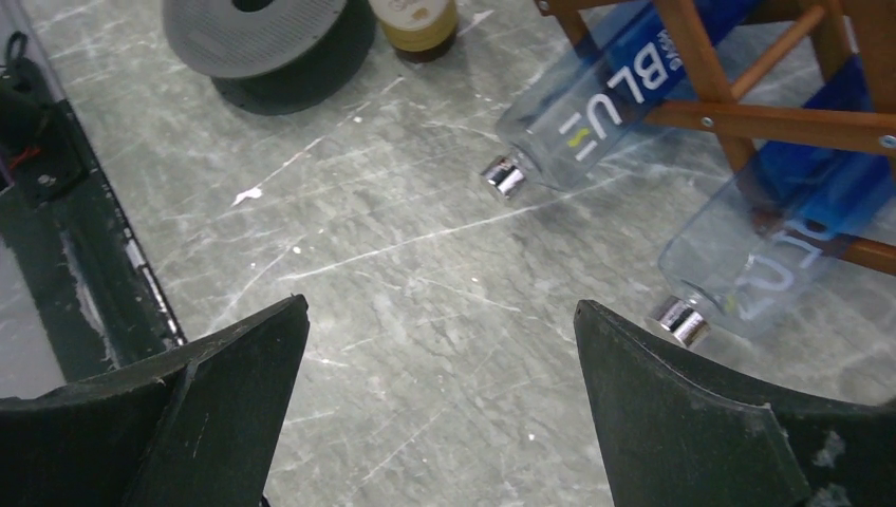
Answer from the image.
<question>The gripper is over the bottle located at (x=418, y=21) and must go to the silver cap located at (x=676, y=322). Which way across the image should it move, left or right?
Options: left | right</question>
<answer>right</answer>
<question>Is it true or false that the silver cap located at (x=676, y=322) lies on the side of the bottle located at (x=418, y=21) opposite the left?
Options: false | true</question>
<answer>true</answer>
